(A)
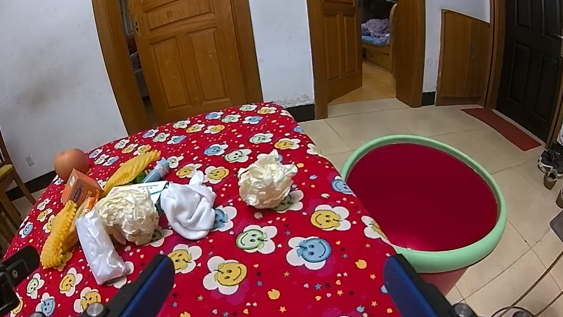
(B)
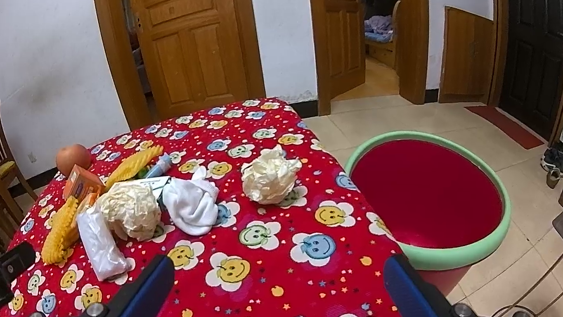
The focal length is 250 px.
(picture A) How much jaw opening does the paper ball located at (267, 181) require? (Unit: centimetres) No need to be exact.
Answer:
About 5 cm
